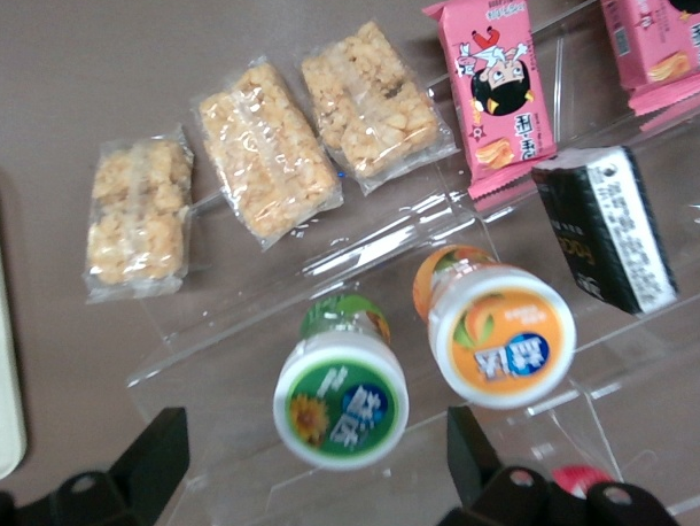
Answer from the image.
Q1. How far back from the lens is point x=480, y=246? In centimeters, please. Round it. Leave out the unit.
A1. 32

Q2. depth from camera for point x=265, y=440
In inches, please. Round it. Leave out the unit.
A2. 14

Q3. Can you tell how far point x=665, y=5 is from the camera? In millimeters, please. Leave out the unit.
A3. 240

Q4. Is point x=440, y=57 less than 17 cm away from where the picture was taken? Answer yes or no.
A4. no

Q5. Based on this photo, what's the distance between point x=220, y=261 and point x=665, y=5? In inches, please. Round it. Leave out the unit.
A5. 13

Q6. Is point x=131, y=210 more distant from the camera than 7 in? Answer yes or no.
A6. yes

